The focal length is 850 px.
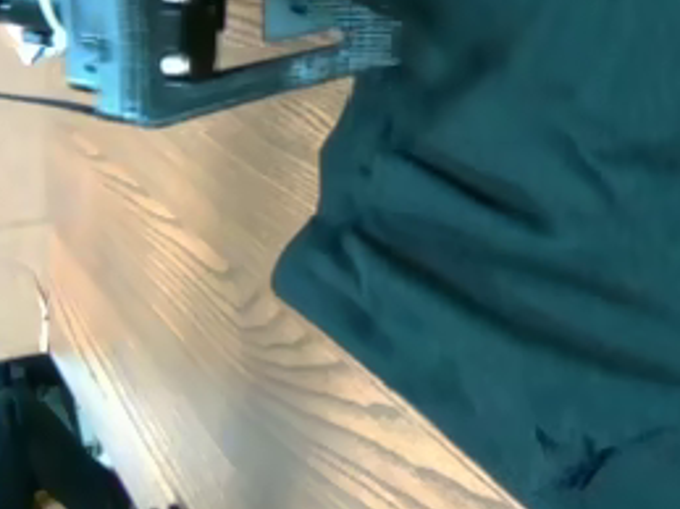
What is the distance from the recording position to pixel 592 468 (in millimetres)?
249

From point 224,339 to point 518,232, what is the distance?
294 mm

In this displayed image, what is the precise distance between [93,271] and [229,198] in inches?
12.47

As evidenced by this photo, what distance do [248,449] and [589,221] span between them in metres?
0.318

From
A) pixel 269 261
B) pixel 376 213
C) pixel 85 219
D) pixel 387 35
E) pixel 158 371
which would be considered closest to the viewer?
pixel 387 35

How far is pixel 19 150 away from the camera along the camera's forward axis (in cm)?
89.9

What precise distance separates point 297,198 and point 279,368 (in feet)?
0.313

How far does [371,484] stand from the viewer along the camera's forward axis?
38.9 centimetres

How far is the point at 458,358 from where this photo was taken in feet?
0.973

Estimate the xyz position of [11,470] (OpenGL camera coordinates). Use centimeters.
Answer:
(-67.5, -45.1, -183.4)

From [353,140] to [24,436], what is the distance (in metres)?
1.727

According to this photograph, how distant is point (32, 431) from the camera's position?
6.246 feet

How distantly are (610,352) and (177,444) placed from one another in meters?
0.435

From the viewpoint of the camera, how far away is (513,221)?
272 millimetres

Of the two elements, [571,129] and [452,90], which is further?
[452,90]

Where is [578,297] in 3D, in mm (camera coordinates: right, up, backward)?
(71, -13, -248)

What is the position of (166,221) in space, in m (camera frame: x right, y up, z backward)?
(-0.118, 0.022, -0.606)

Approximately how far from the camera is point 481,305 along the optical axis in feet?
0.930

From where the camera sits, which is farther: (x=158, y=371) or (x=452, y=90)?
(x=158, y=371)

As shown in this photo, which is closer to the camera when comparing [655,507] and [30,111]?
[655,507]

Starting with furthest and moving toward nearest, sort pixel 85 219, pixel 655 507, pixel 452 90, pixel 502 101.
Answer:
pixel 85 219 > pixel 452 90 > pixel 502 101 > pixel 655 507

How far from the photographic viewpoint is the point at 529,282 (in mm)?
266

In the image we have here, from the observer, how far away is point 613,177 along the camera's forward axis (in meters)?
0.237
